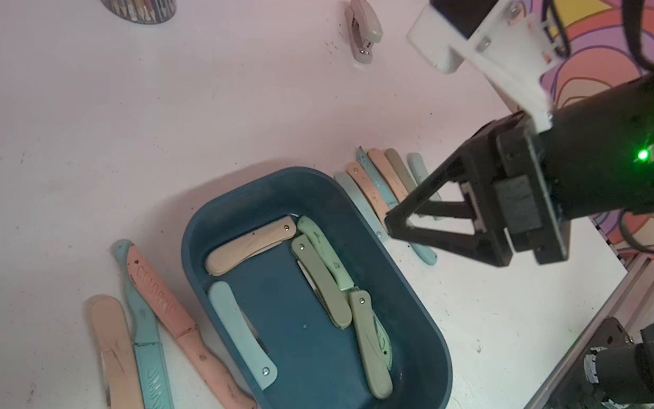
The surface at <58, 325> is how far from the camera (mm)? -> Approximately 266 millimetres
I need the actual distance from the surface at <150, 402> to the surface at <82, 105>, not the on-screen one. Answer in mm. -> Approximately 272 millimetres
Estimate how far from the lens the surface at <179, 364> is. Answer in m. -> Approximately 0.281 metres
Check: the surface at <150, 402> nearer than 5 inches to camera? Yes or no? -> No
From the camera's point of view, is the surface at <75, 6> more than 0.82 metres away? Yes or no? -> No
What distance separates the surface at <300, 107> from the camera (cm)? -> Approximately 46.9 centimetres
